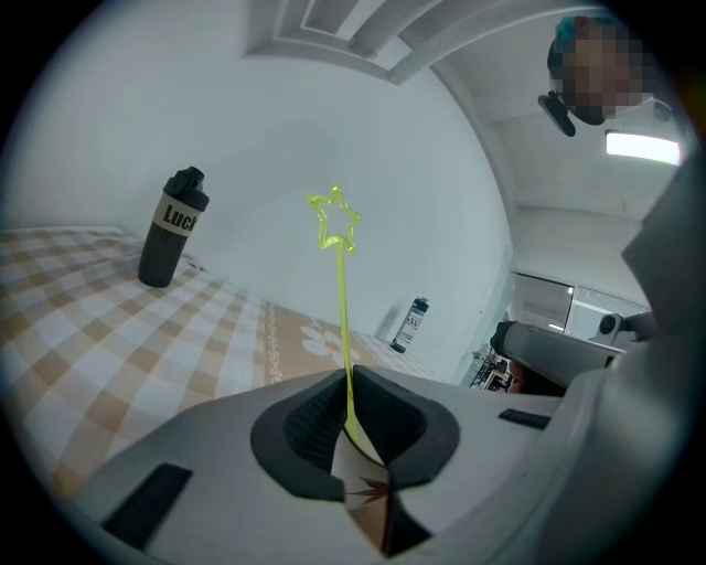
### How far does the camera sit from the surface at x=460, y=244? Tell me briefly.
I'd estimate 93.2 centimetres.

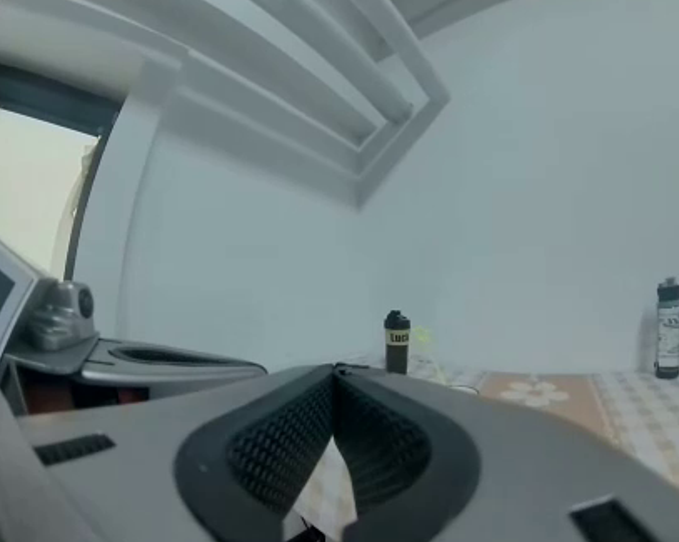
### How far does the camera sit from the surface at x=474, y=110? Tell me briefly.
I'd estimate 84.2 centimetres.

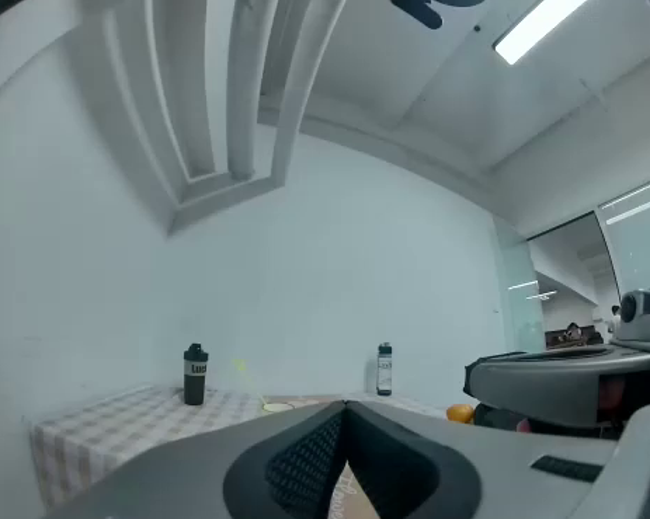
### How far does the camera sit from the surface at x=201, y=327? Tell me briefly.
I'd estimate 85.3 centimetres.

